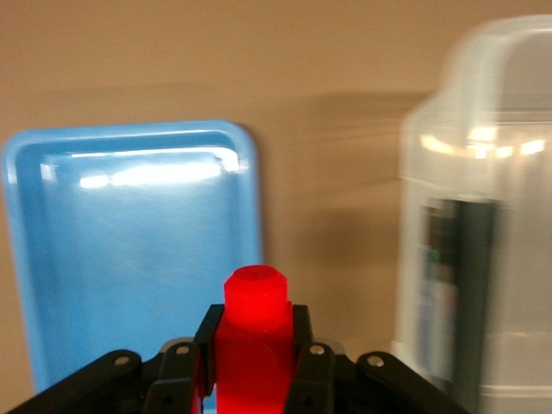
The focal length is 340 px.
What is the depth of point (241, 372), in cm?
12.5
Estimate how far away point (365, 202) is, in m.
0.37
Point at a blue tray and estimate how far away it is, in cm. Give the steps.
Pixel: (133, 219)
Opposite edges: (16, 263), (259, 229)
Size in the image = √((259 - 16)² + (263 - 229)²) = 245 px
True size ≈ 26.8 cm
Distance from the camera = focal length × true size / size in the image = 340 × 26.8 / 245 = 37.2 cm
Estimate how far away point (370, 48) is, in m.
0.35
